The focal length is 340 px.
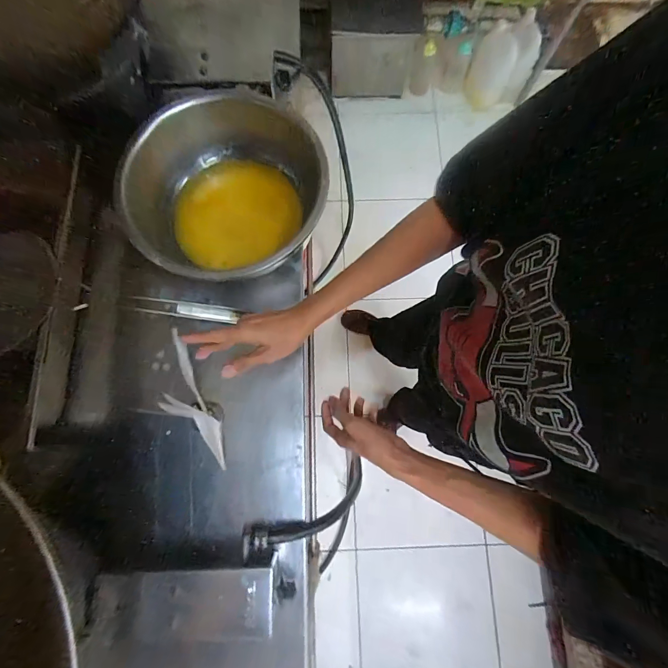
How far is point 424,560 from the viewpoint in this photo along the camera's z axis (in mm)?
1417

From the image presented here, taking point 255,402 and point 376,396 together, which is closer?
point 255,402

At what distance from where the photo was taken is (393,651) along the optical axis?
1251mm

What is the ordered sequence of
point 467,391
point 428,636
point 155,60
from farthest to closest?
1. point 428,636
2. point 155,60
3. point 467,391

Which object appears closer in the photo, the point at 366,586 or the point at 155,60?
the point at 155,60

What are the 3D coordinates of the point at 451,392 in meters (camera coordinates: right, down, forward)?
(0.137, 0.068, 0.400)

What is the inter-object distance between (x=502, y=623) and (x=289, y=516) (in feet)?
4.422

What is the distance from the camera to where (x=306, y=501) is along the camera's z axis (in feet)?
1.919

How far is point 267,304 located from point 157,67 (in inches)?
19.87

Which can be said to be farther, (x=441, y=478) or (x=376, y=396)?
(x=376, y=396)

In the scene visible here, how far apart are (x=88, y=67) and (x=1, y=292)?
42.7 cm

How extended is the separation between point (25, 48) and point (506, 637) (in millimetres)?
2152

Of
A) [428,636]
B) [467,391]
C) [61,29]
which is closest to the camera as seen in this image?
[467,391]

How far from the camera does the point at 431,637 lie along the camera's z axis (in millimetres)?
1302

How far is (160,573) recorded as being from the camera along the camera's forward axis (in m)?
0.487

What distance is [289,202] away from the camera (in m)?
0.704

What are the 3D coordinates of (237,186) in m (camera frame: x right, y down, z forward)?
(-0.190, -0.290, 0.676)

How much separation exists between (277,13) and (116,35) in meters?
0.320

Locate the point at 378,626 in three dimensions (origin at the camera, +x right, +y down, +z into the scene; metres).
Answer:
(0.165, 1.084, 1.275)

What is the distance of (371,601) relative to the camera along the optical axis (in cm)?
130.5

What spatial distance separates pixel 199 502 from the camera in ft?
1.870

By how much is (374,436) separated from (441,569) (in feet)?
4.399

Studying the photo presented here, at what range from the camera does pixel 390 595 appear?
4.374 ft
